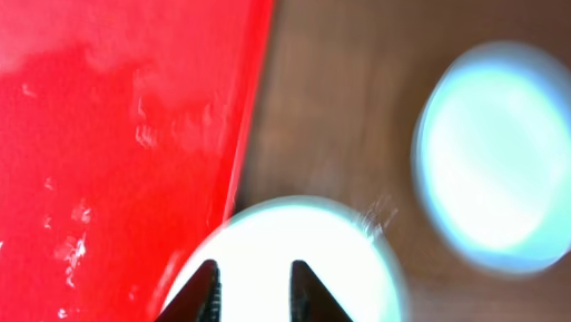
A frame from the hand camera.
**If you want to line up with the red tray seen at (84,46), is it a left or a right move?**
From what I can see, left.

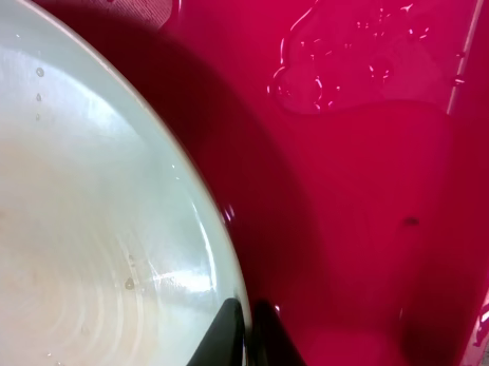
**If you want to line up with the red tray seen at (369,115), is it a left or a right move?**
From what I can see, right.

